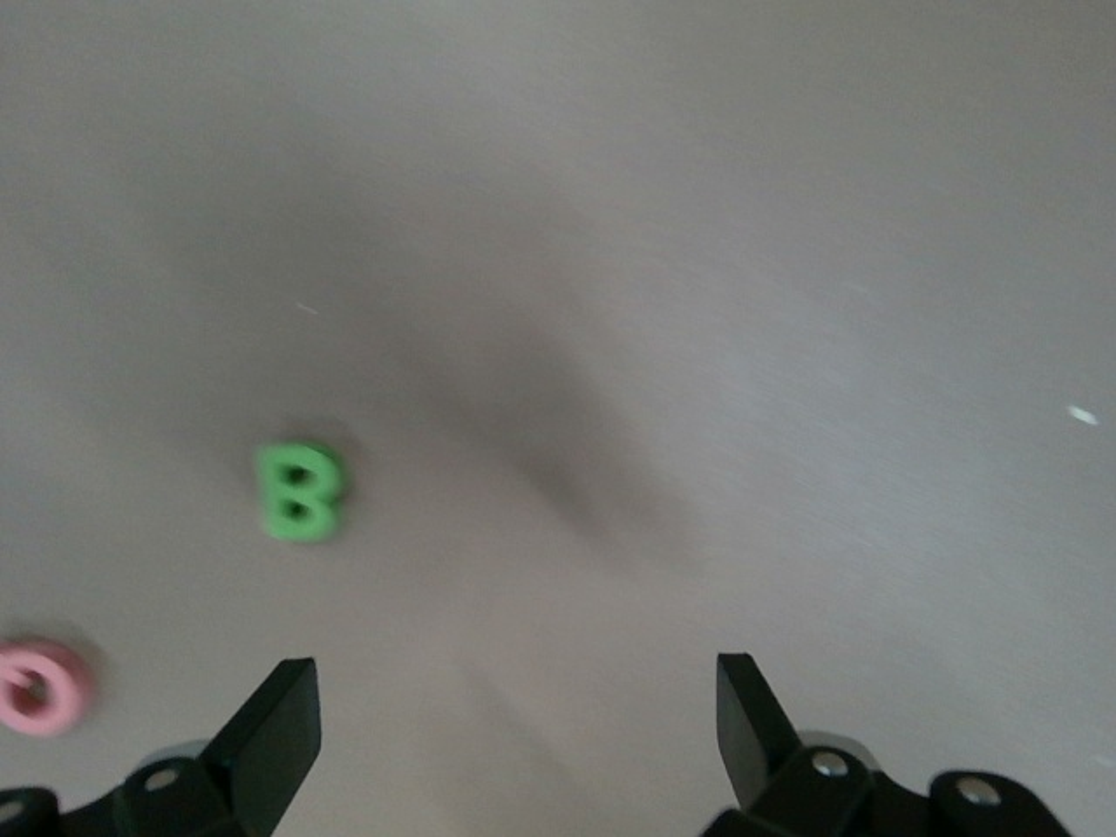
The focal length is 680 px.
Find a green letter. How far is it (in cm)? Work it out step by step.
Location: (300, 475)
Opposite edges: (299, 443), (299, 539)
Span in pixels = 539 - 443 = 96 px
True span ≈ 3.2 cm
Distance from the camera = focal length · true span / span in pixels = 680 · 3.2 / 96 = 22.7 cm
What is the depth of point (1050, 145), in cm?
19.6
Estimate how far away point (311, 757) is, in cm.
14.4
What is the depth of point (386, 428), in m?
0.221
